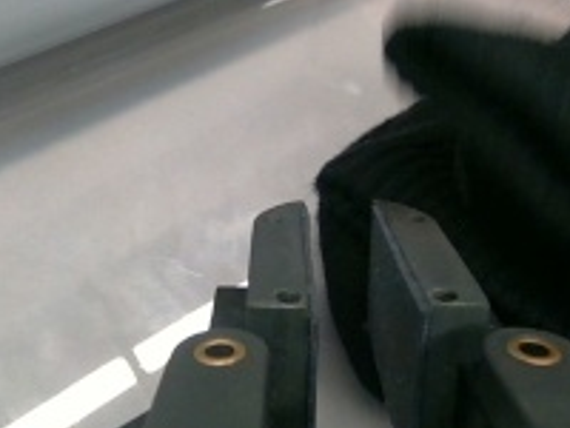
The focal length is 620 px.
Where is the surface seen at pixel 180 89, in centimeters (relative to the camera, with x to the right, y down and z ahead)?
(-2.5, -3.0, 15.1)

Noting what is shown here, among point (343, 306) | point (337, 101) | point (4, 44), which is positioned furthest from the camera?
point (337, 101)

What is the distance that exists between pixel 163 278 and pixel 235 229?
0.062ft

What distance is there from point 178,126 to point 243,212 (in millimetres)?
27

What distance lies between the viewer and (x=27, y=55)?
0.143 meters

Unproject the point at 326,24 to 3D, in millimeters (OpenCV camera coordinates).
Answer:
(11, -52, 170)

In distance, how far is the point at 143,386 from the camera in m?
0.115

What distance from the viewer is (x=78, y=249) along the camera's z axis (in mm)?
126

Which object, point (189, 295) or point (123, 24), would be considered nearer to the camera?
point (189, 295)

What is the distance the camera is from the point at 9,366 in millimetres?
113

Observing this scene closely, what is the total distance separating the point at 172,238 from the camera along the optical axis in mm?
131

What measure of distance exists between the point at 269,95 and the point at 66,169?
0.052 metres

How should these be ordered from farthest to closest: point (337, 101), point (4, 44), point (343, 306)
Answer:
point (337, 101)
point (4, 44)
point (343, 306)

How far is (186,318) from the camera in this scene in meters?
0.123

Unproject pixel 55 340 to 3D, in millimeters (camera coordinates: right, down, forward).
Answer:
(-44, 24, 116)

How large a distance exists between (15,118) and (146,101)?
0.030 metres

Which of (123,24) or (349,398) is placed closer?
(349,398)

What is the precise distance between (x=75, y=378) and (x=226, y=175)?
0.054m

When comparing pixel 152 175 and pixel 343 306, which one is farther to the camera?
pixel 152 175

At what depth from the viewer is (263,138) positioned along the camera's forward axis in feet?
0.484

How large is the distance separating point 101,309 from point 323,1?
106mm

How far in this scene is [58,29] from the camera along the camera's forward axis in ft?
0.467

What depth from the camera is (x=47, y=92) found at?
0.472ft
